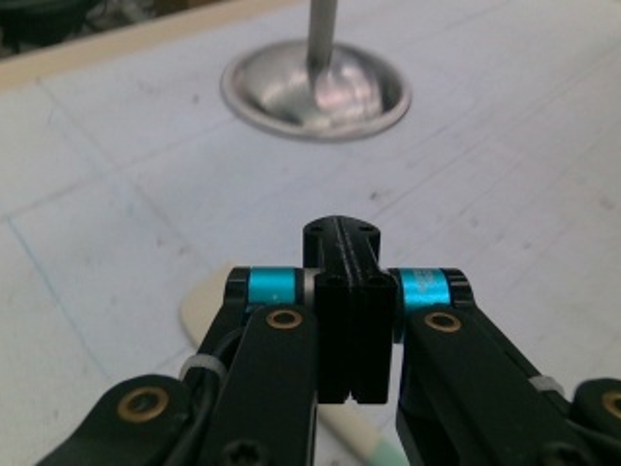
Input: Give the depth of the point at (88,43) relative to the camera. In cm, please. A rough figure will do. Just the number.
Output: 36
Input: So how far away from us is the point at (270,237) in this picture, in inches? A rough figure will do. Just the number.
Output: 9
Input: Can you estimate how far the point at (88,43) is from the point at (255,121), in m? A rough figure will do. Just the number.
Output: 0.19
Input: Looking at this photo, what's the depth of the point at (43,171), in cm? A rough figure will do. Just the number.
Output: 25
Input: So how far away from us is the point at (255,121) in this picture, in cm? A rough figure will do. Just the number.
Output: 29
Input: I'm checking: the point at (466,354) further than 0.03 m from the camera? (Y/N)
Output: Y
